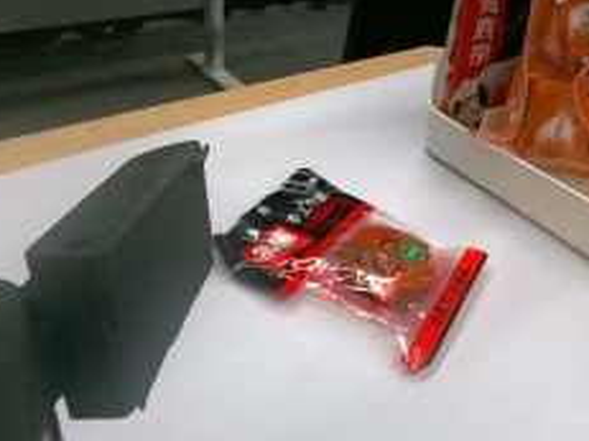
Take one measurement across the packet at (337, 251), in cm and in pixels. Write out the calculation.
Physical size ≈ 15.5 cm
Opposite edges: (253, 207), (456, 315)
Size in pixels = √((456 - 253)² + (315 - 207)²) = 230 px
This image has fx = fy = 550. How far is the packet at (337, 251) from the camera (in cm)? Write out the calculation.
Depth = focal length · physical size / size in pixels = 550 · 15.5 / 230 = 37.1 cm
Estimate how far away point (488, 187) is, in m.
0.454
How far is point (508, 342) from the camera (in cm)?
33.3
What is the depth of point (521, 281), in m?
0.380
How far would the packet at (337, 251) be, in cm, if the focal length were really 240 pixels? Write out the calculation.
Depth = focal length · physical size / size in pixels = 240 · 15.5 / 230 = 16.2 cm
